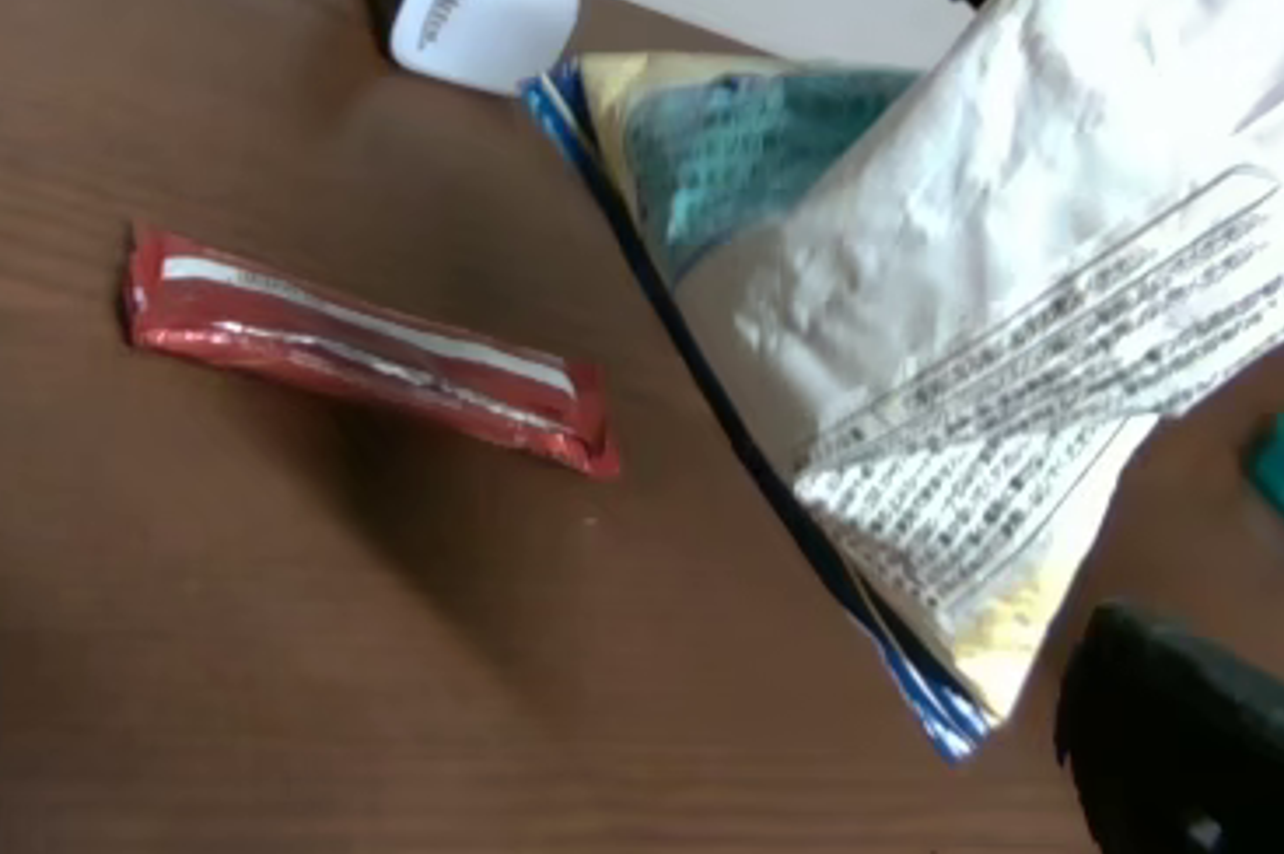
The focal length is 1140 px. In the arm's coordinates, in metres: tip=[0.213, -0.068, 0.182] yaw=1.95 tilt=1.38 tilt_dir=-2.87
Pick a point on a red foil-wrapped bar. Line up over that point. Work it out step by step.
Red foil-wrapped bar: pixel (372, 344)
Where the gripper would land: below the image
Error right in the image ≈ 0.046 m
Error up in the image ≈ 0.235 m
Image right, in the arm's axes = (cos(yaw), sin(yaw)) = (cos(1.95), sin(1.95)) = (-0.370, 0.929)
Image up, in the arm's axes = (-sin(yaw), cos(yaw)) = (-0.929, -0.370)
Move = error right × image right + error up × image up = 0.046 × (-0.370, 0.929) + 0.235 × (-0.929, -0.370) = (-0.235, -0.044) m
New position = tip + move = (0.213, -0.068) + (-0.235, -0.044) = (-0.022, -0.112) m
Distance to move = √((-0.235)² + (-0.044)²) = 0.239 m
Lined up already (within 0.02 m)? 0.239 ≥ 0.02, so no
